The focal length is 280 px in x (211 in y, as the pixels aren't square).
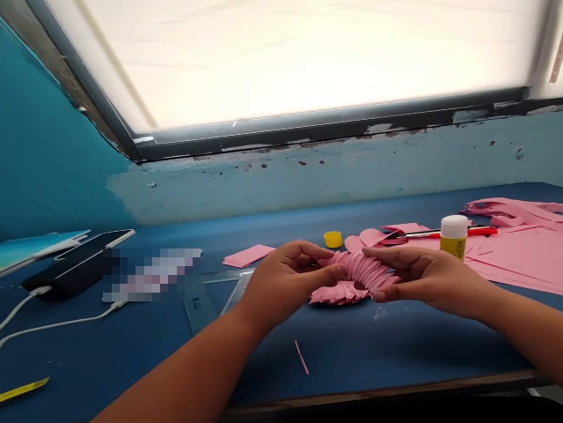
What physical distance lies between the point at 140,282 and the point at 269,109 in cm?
53.8

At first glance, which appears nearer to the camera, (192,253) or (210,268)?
(210,268)

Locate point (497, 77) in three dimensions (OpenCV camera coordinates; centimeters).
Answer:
(47.4, -39.5, 58.1)

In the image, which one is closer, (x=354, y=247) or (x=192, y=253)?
(x=354, y=247)

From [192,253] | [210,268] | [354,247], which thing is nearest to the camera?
[354,247]

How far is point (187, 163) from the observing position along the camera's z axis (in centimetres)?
81.8

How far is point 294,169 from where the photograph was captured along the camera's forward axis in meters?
0.774

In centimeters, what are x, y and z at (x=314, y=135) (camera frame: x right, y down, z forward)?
(8.9, -24.2, 72.5)

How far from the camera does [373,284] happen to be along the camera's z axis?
23.3 centimetres

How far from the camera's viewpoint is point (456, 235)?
26.9 centimetres

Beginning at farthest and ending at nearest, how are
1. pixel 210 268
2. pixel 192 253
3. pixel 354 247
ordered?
pixel 192 253, pixel 210 268, pixel 354 247

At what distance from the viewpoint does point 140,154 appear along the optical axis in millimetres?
832

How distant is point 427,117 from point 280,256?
0.642 meters

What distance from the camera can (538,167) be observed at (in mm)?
653

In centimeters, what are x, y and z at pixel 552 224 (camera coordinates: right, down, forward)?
(44.6, 2.0, 36.6)

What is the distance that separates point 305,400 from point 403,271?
0.175 metres

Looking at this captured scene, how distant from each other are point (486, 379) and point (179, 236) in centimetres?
74.7

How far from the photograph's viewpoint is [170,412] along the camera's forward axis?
189 mm

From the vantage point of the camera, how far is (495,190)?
2.344ft

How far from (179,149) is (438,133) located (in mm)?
646

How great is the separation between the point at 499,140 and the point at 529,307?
70.7 cm

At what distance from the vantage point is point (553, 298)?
0.219m
